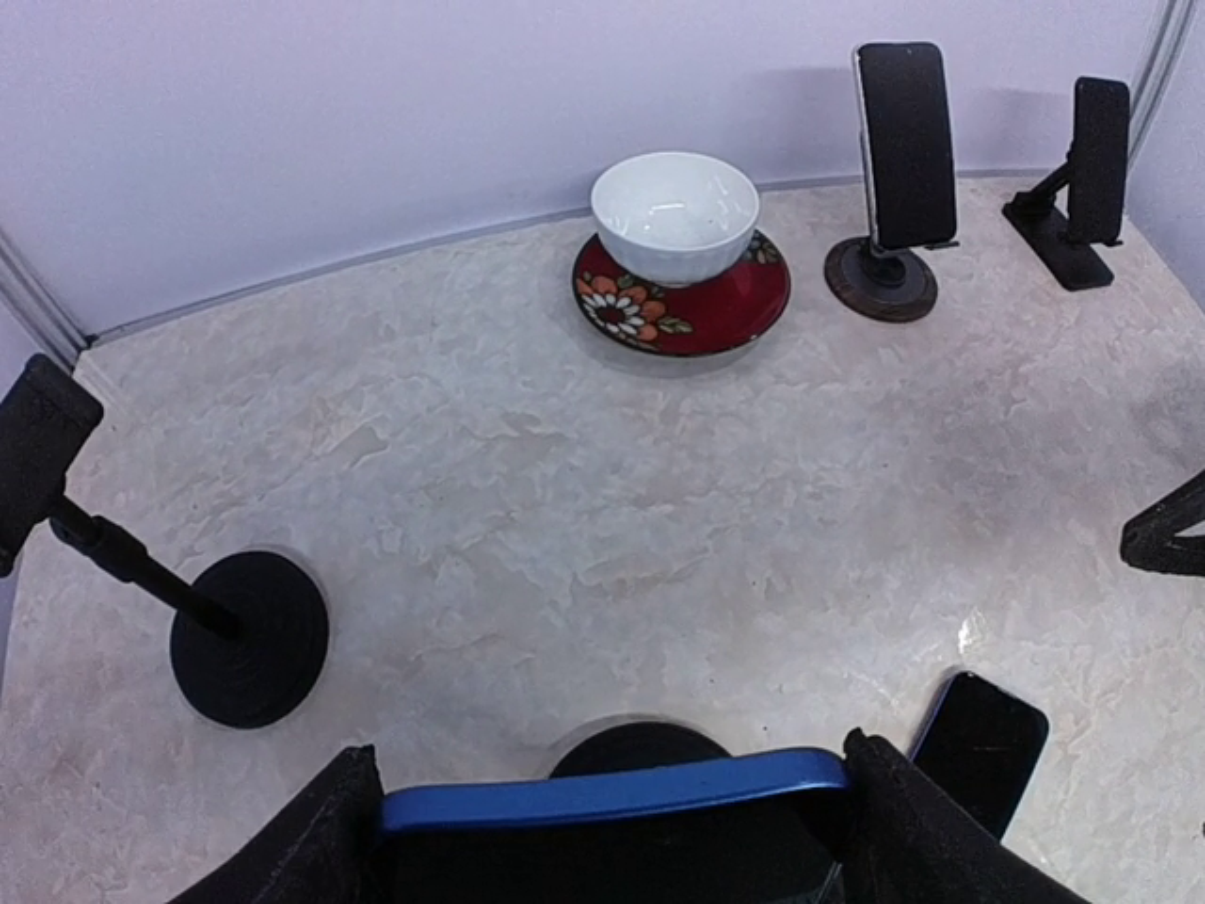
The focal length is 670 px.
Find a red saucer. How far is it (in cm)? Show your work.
Pixel: (718, 315)
Edge pixels: (575, 297), (789, 292)
Apparent span = sqrt((789 - 575)^2 + (297 - 292)^2) = 214 px
True span: about 15.4 cm
Distance = focal length * true span / apparent span = 670 * 15.4 / 214 = 48.2 cm
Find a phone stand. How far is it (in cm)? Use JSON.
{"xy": [249, 629], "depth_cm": 34.6}
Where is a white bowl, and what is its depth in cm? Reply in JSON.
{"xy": [674, 211], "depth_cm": 48.1}
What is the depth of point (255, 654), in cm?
33.9
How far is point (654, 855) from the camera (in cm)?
7.8
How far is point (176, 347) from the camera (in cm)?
50.4
